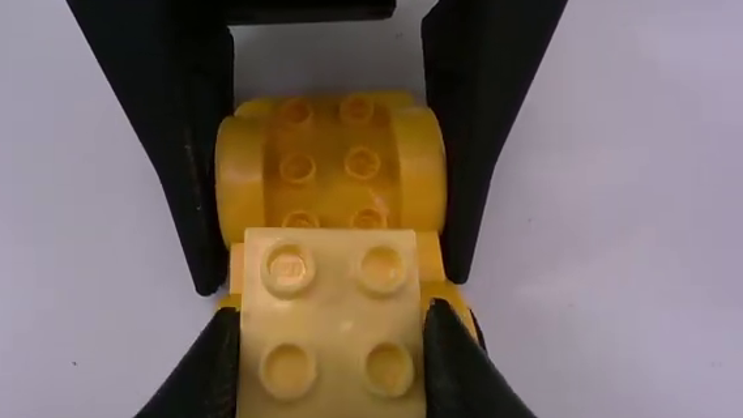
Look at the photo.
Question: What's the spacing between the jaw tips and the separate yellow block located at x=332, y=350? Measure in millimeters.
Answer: 12 mm

